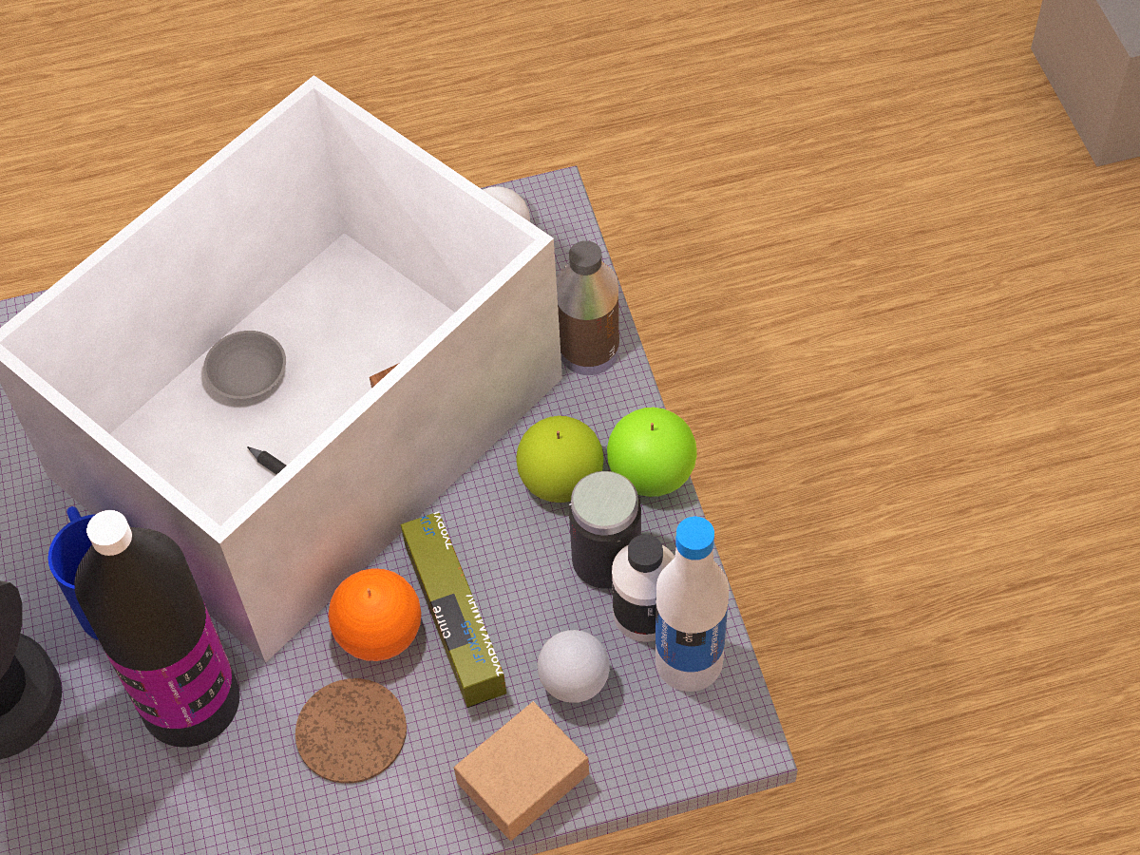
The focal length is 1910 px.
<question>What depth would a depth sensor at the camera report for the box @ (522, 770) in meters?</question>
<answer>1.60</answer>
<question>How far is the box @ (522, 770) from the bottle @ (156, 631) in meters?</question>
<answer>0.33</answer>
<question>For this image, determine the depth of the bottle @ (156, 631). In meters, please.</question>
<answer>1.48</answer>
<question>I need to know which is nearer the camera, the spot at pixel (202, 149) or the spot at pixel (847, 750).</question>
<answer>spot at pixel (847, 750)</answer>
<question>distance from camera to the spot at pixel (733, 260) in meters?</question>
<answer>2.76</answer>
